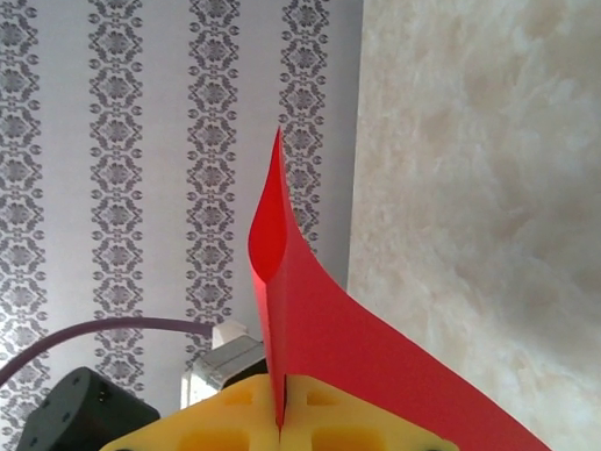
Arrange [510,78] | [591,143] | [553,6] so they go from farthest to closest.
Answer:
1. [510,78]
2. [553,6]
3. [591,143]

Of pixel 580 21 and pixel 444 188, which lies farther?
pixel 444 188

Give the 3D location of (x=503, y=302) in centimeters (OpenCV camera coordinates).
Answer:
(15.2, 5.8, 34.8)

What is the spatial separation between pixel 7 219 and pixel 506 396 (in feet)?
2.086

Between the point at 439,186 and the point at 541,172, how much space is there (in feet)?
0.426

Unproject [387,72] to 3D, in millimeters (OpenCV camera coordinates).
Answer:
(104, -183, 554)

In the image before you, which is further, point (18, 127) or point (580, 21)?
point (18, 127)

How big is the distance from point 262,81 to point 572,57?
45.6 centimetres

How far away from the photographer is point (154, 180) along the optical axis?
65.6 cm

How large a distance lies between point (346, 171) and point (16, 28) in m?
0.499

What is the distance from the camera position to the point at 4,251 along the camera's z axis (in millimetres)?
618

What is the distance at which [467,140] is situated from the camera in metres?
0.394

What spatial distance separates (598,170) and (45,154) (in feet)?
2.067

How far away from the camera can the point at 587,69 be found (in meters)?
0.277

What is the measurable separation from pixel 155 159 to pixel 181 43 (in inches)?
6.61

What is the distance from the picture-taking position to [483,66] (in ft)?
1.233

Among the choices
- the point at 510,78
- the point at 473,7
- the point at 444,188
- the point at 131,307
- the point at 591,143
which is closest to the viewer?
the point at 591,143

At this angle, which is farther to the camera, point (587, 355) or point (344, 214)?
point (344, 214)

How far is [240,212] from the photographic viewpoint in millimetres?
692

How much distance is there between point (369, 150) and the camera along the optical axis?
24.17 inches

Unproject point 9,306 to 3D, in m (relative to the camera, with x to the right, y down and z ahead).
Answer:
(-0.416, 0.116, 0.631)

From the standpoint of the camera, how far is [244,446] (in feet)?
0.228

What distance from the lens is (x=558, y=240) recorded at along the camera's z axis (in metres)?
0.298
